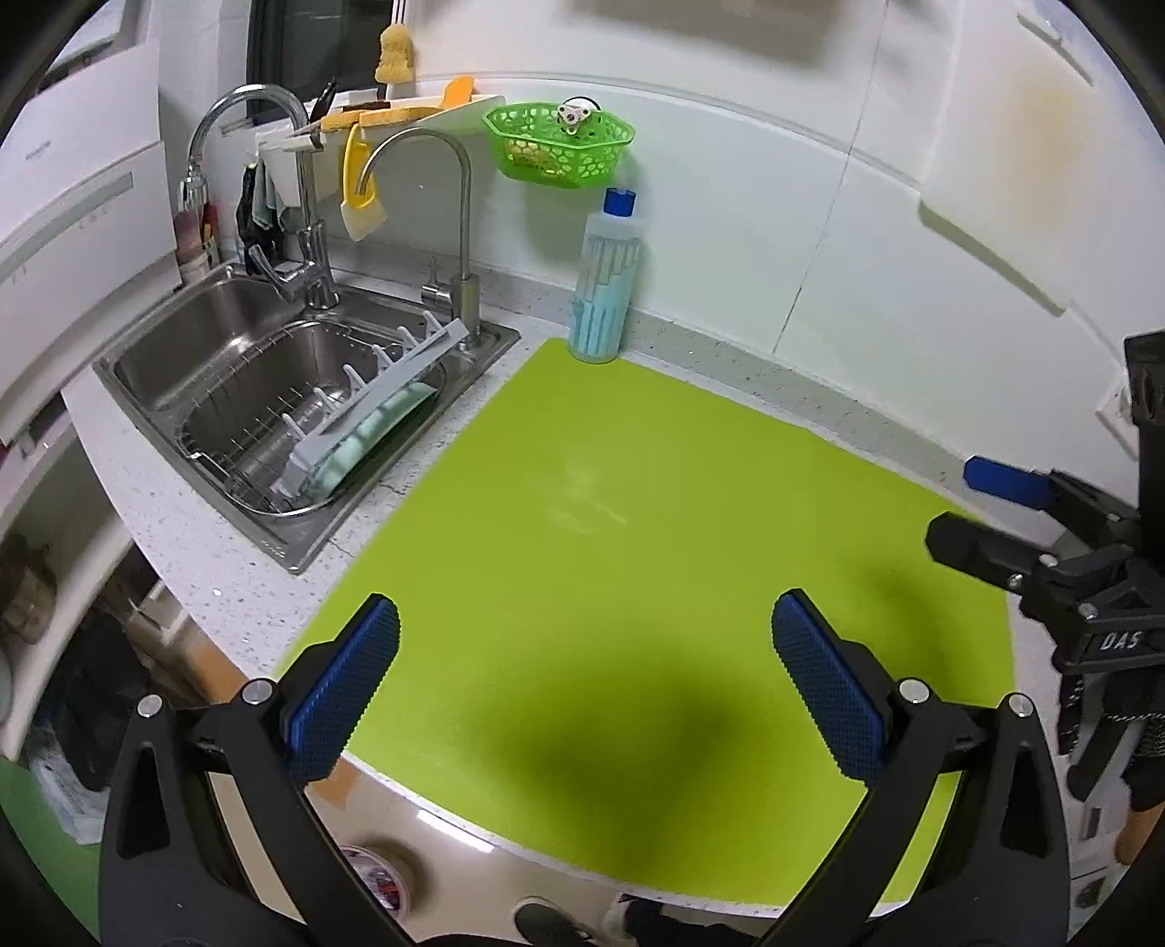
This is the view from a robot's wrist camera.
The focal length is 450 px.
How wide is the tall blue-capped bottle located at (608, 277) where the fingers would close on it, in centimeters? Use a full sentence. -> Edge to edge, the tall blue-capped bottle located at (608, 277) spans 6.2 cm.
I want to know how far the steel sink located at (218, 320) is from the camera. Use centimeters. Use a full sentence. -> In this image, the depth of the steel sink located at (218, 320) is roughly 66.3 cm.
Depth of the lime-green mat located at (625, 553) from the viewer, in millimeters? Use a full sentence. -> From where the picture was taken, the lime-green mat located at (625, 553) is about 365 mm away.
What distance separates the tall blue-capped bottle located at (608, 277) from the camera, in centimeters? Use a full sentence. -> From the viewpoint of this photo, the tall blue-capped bottle located at (608, 277) is 45.1 cm away.
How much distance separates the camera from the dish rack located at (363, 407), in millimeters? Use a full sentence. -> The camera sees the dish rack located at (363, 407) at a depth of 318 mm.
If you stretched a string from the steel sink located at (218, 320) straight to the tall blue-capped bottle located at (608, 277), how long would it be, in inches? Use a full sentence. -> The direct distance between the steel sink located at (218, 320) and the tall blue-capped bottle located at (608, 277) works out to 32.3 in.
